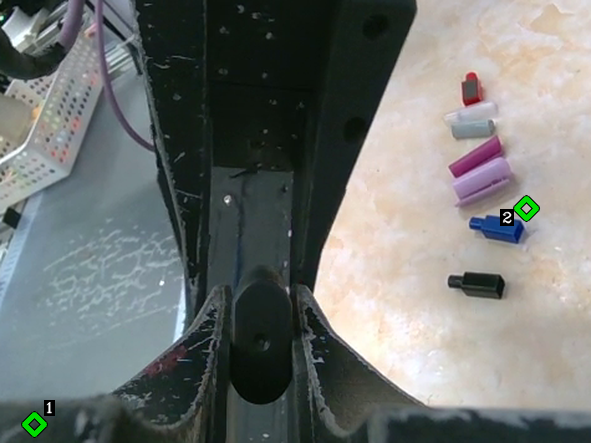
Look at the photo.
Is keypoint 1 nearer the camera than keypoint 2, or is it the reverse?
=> Looks like keypoint 1.
